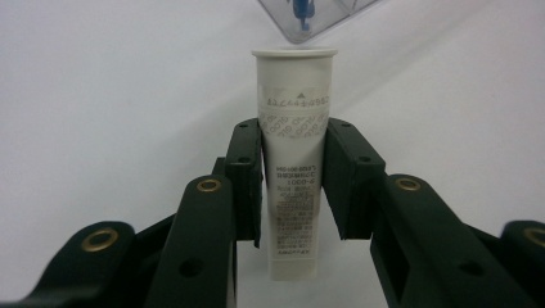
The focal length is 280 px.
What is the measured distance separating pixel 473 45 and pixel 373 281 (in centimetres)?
15.6

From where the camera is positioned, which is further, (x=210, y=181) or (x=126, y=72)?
(x=126, y=72)

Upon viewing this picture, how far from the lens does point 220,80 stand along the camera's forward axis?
0.561ft

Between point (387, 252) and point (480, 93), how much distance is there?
5.77 inches

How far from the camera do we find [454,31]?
17.6cm

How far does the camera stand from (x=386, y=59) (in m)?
0.172

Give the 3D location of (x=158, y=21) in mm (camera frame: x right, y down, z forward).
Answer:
(-75, -88, 183)

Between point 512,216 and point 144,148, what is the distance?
0.674 feet

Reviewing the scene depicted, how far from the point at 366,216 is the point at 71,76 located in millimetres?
192

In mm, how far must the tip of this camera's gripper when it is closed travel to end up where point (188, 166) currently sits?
74

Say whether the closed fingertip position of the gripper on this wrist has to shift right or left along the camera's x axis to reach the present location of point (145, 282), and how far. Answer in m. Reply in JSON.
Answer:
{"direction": "left", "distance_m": 0.034}

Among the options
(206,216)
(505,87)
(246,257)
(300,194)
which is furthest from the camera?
(505,87)

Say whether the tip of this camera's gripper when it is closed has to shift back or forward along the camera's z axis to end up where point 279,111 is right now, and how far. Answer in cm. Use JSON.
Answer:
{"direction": "back", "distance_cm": 2.1}

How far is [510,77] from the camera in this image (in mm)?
167

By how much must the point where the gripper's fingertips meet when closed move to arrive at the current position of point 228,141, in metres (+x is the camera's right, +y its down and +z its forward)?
(-0.030, -0.003, 0.054)

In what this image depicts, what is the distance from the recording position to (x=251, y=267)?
0.471ft

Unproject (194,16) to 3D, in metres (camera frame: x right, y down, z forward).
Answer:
(-0.051, -0.091, 0.183)

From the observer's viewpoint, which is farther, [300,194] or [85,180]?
[85,180]

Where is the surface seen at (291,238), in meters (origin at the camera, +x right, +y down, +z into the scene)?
(0.007, 0.030, 0.099)

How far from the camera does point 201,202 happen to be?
68 mm

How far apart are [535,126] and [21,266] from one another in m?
0.294

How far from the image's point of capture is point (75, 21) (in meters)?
0.184

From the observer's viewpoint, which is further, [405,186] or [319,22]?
[319,22]

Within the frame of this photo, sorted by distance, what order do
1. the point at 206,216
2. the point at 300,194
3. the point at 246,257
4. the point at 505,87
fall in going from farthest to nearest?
the point at 505,87
the point at 246,257
the point at 300,194
the point at 206,216

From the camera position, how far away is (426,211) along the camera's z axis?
0.065 meters

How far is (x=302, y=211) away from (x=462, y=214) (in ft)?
0.348

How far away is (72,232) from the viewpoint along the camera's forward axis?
0.150 metres
